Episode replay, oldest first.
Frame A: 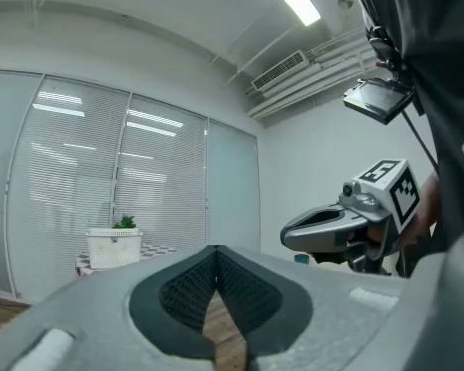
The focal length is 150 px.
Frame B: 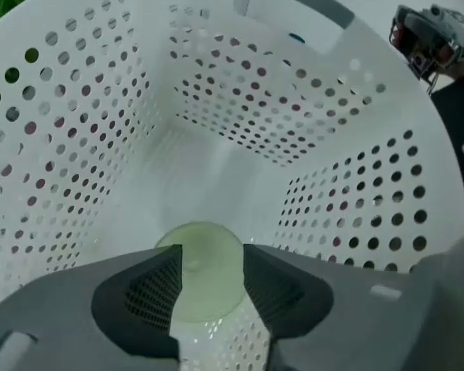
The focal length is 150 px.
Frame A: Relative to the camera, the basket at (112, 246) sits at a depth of 0.7 m.
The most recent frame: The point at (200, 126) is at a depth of 0.2 m.
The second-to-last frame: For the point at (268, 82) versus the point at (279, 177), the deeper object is the point at (279, 177).
